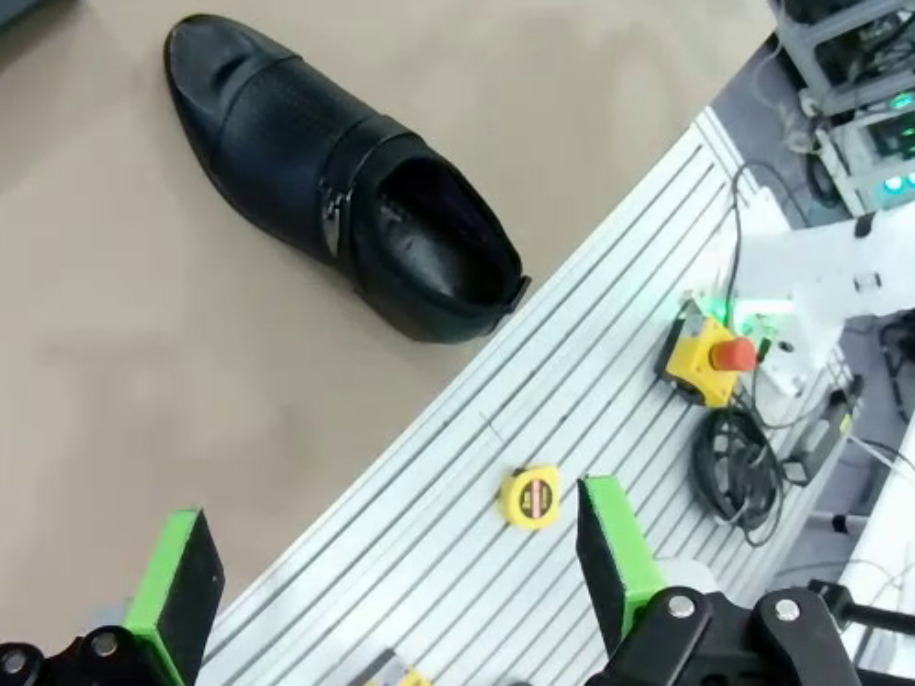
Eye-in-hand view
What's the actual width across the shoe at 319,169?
~3.8 in

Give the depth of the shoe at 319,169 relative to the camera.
~15.1 in

